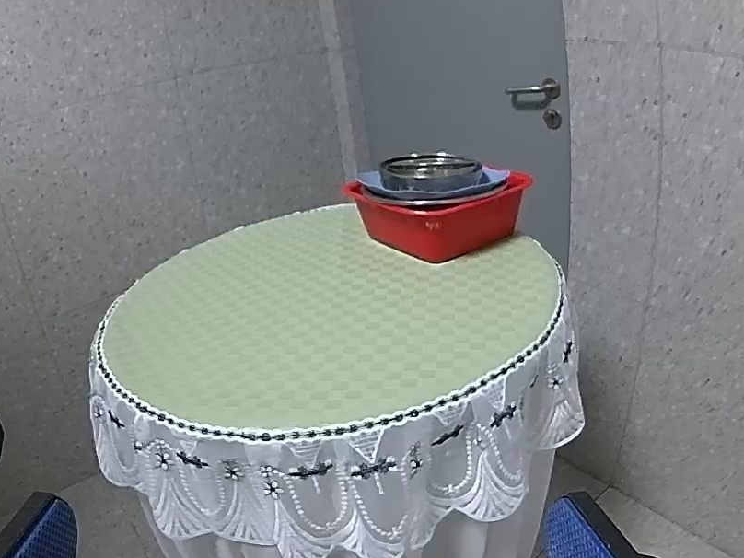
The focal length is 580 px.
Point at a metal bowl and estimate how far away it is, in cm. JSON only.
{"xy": [408, 173], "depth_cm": 73.4}
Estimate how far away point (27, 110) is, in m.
1.395
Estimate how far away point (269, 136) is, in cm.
182.3
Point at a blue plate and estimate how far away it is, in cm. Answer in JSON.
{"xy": [490, 177], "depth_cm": 76.1}
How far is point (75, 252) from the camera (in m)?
1.615
